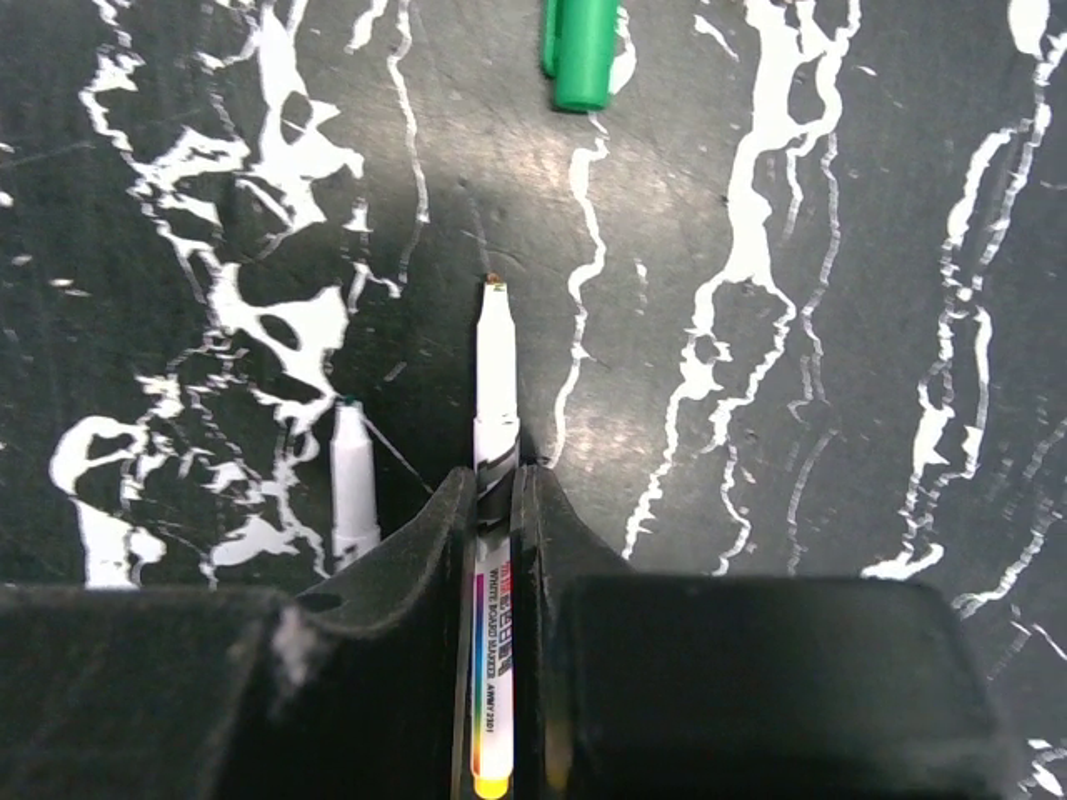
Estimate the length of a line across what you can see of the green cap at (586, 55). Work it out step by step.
Physical size ~ 1.3 cm
Endpoints: (544, 52), (612, 57)
Size in the image = sqrt((612 - 544)**2 + (57 - 52)**2) = 68 px
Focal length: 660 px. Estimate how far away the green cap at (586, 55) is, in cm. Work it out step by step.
Distance from the camera = focal length * physical size / size in the image = 660 * 1.3 / 68 = 12.6 cm
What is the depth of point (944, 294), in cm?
15.5
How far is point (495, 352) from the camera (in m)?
0.139
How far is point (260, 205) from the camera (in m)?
0.131
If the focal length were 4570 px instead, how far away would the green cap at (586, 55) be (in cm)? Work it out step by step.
Distance from the camera = focal length * physical size / size in the image = 4570 * 1.3 / 68 = 87.4 cm
